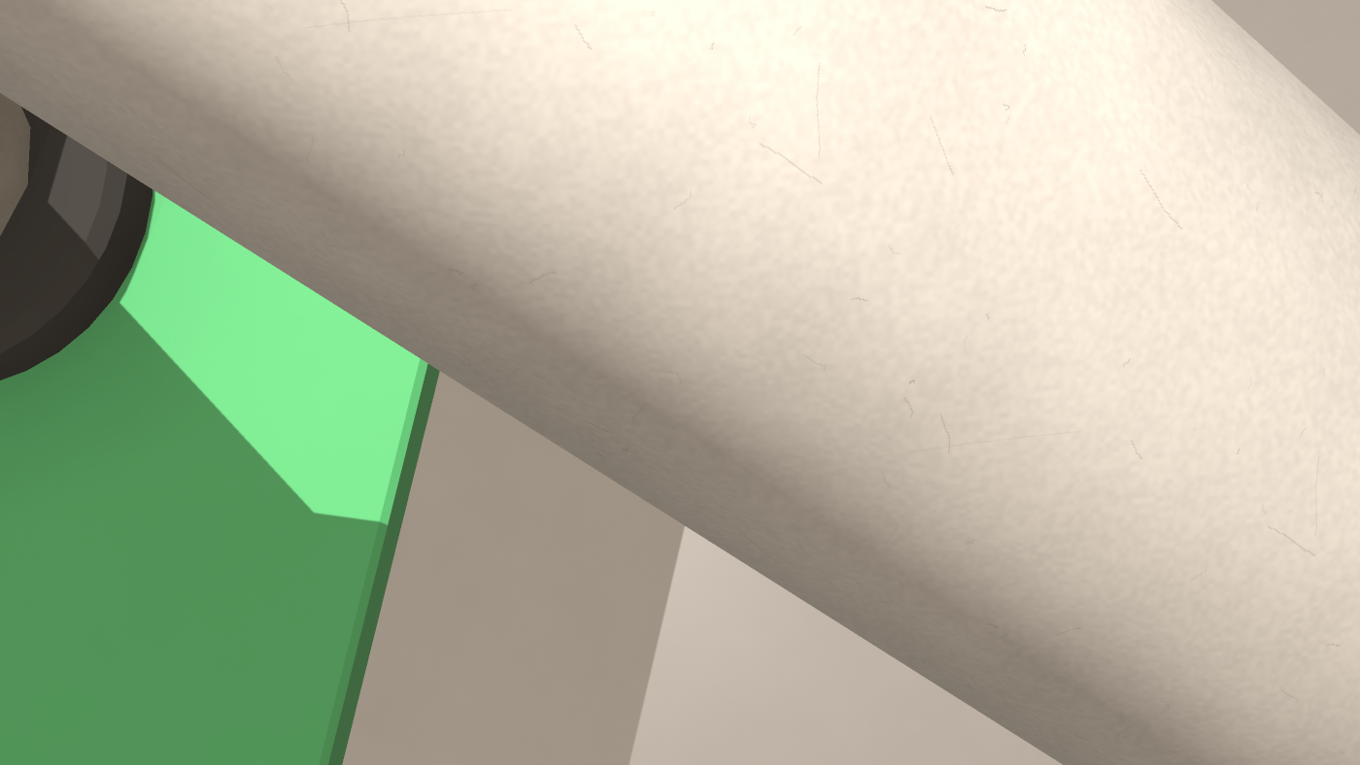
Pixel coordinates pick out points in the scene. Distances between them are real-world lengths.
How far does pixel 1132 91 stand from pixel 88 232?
1.395 feet

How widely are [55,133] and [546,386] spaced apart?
0.42 metres

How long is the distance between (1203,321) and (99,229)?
42.6cm

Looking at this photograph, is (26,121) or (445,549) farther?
(445,549)

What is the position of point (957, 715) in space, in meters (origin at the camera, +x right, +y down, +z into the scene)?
(0.171, 0.206, 1.455)

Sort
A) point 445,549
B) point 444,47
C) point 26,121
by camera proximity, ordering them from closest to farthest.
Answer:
point 444,47, point 26,121, point 445,549

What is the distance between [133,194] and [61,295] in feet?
0.10

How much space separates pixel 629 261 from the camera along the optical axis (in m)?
0.16

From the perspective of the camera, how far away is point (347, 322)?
0.60m

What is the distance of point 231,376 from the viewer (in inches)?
23.45

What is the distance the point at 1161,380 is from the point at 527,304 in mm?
49

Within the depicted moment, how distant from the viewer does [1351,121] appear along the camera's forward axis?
150.0cm

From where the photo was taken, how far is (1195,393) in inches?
7.15

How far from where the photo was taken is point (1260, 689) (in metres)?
0.20

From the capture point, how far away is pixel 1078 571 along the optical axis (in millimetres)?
187

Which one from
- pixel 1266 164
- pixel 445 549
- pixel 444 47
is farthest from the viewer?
pixel 445 549

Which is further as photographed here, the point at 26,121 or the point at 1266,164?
the point at 26,121

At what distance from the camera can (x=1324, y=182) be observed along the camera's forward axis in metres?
0.19

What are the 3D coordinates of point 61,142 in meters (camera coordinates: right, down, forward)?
(-0.149, -0.058, 0.567)

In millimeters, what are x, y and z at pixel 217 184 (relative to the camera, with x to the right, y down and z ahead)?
(-33, -14, 166)

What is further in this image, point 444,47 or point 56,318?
point 56,318

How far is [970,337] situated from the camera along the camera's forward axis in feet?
0.57
